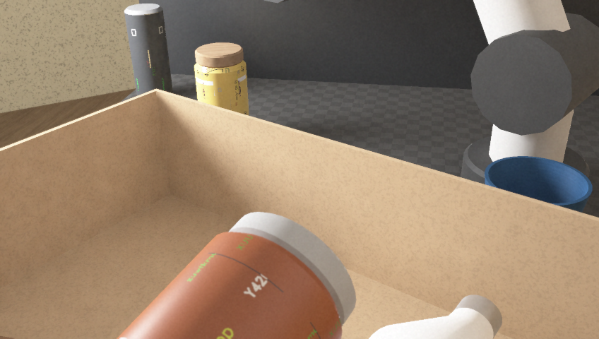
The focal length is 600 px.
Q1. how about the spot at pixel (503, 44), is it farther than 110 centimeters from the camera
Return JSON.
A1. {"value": false}

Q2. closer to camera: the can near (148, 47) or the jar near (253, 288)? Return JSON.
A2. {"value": "jar"}

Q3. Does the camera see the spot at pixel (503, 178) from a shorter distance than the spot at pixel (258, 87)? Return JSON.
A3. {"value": true}

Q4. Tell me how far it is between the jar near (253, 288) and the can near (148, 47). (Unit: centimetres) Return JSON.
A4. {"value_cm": 66.6}

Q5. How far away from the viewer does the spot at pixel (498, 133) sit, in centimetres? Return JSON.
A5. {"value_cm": 61.2}

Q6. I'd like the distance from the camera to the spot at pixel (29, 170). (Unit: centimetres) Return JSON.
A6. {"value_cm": 50.1}

